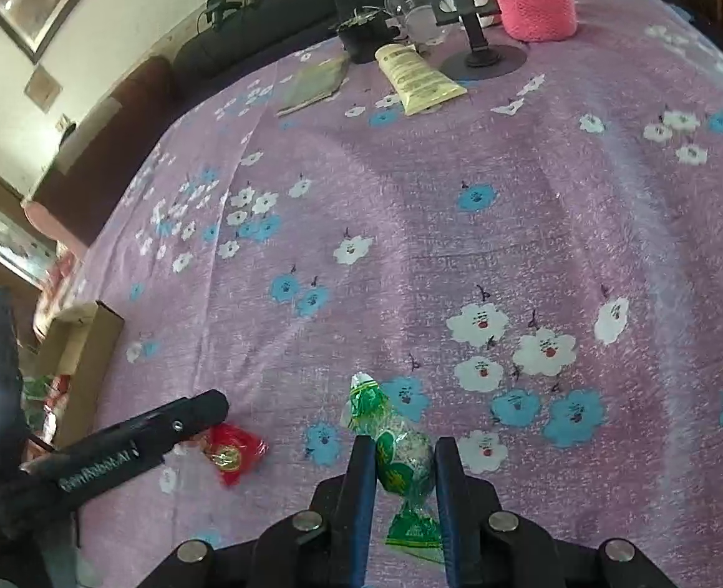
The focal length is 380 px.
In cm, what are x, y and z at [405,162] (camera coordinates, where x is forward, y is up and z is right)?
(25.5, 9.2, 2.9)

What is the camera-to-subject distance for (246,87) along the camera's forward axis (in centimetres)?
56.2

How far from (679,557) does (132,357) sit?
0.398 meters

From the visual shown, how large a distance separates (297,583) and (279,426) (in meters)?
0.142

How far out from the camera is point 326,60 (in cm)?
45.5

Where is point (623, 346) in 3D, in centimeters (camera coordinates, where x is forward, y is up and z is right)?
(12.5, -1.8, 10.3)

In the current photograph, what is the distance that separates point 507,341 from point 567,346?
0.090 feet

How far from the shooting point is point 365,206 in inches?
9.80

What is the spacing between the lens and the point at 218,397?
0.654 ft

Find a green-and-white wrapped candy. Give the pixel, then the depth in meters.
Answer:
(402,457), 0.107 meters

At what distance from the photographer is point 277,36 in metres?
1.187

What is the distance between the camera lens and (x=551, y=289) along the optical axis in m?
0.161

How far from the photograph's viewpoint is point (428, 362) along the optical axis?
0.565 feet

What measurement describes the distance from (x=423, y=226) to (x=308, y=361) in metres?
0.099

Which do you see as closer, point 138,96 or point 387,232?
point 387,232

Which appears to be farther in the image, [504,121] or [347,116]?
[347,116]

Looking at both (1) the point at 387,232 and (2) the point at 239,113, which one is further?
(2) the point at 239,113

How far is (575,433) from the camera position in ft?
0.411
